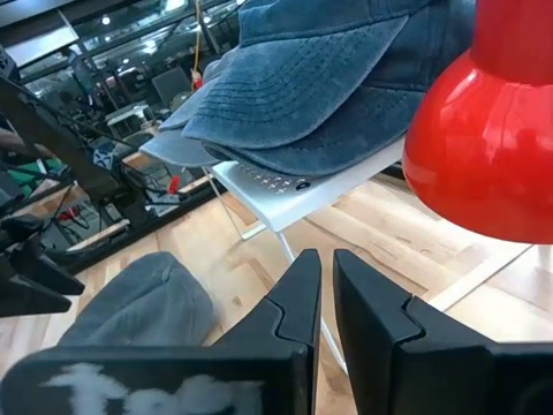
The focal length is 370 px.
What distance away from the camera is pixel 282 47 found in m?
0.23

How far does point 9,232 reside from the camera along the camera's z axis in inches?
14.86

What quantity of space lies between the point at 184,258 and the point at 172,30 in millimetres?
3986

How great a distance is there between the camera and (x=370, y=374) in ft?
0.24

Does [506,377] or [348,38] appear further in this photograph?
[348,38]

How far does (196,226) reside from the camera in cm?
69.4

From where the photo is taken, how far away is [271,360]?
1.37 inches

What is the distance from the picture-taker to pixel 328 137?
22.5 cm

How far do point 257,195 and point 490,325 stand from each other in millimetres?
206

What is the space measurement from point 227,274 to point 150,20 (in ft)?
13.53

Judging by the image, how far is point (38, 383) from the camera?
0.120ft

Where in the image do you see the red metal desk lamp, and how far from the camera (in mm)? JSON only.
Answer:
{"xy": [540, 137], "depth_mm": 149}

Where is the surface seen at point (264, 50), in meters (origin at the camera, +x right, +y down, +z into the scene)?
(-0.007, -0.098, 0.233)

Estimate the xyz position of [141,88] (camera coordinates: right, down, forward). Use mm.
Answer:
(-1408, -1247, 3975)

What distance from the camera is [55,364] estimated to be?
0.04 metres

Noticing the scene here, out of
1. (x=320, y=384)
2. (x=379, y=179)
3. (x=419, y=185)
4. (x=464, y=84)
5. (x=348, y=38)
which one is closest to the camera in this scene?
(x=464, y=84)

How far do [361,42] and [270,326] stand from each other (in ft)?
0.68

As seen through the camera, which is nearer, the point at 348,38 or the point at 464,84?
the point at 464,84
